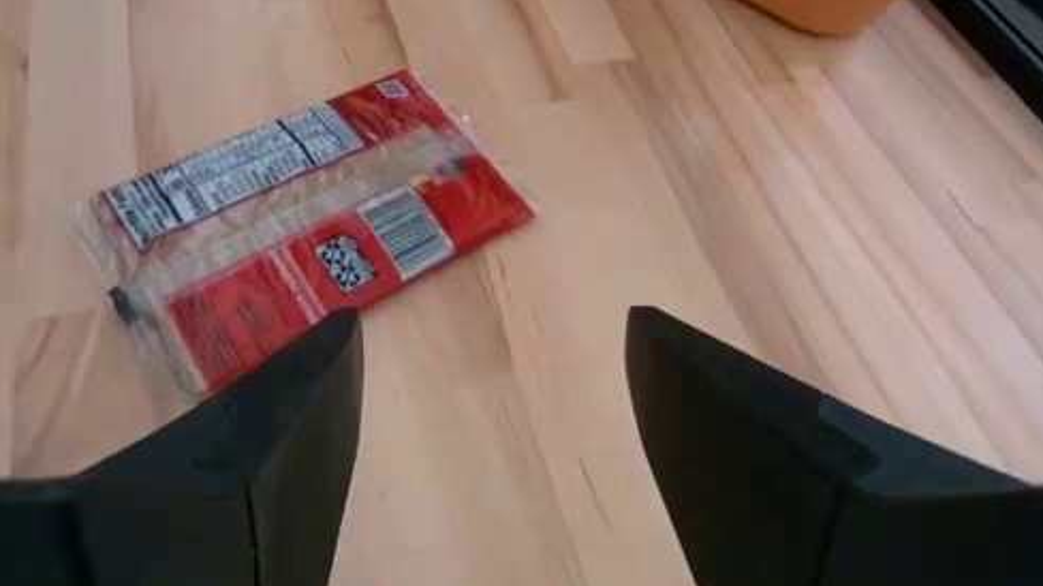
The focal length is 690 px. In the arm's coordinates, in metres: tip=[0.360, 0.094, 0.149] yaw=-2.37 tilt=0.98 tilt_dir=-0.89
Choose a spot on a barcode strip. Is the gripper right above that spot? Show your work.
Barcode strip: at (396, 217)
Where the gripper would land: (408, 534)
Offset right in the image ≈ -0.009 m
Offset up in the image ≈ 0.126 m
Image right, in the arm's axes = (cos(yaw), sin(yaw)) = (cos(-2.37), sin(-2.37)) = (-0.717, -0.697)
Image up, in the arm's axes = (-sin(yaw), cos(yaw)) = (0.697, -0.717)
Move = offset right × image right + offset up × image up = -0.009 × (-0.717, -0.697) + 0.126 × (0.697, -0.717) = (0.094, -0.084) m
Target = tip + move = (0.360, 0.094) + (0.094, -0.084) = (0.454, 0.010) m
Length of the move = √(0.094² + (-0.084)²) = 0.126 m
Lined up (within 0.02 m)? 0.126 ≥ 0.02, so no
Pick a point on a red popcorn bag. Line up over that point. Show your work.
Red popcorn bag: at (283, 227)
Where the gripper would land: (408, 534)
Offset right in the image ≈ -0.057 m
Offset up in the image ≈ 0.115 m
Image right, in the arm's axes = (cos(yaw), sin(yaw)) = (cos(-2.37), sin(-2.37)) = (-0.717, -0.697)
Image up, in the arm's axes = (-sin(yaw), cos(yaw)) = (0.697, -0.717)
Move = offset right × image right + offset up × image up = -0.057 × (-0.717, -0.697) + 0.115 × (0.697, -0.717) = (0.121, -0.043) m
Target = tip + move = (0.360, 0.094) + (0.121, -0.043) = (0.481, 0.051) m
Length of the move = √(0.121² + (-0.043)²) = 0.128 m
Lined up before the move (within 0.02 m)? 0.128 ≥ 0.02, so no
